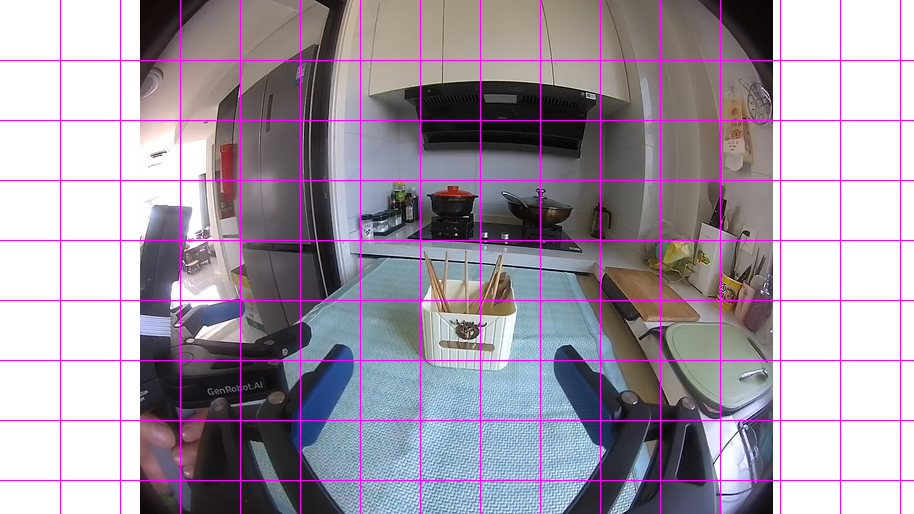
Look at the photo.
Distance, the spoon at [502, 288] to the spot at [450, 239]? 0.609 m.
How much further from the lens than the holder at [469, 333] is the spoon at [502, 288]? 0.077 m.
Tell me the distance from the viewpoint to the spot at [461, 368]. 0.434 m.
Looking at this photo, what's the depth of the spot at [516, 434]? 0.296 m.
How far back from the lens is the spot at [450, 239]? 1.045 m.
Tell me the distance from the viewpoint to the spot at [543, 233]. 1.040 m.
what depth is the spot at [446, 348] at 0.419 m.
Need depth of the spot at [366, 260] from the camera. 1.043 m.
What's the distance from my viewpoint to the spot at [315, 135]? 0.784 m.
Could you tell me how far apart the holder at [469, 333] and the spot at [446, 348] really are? 0.057 m.
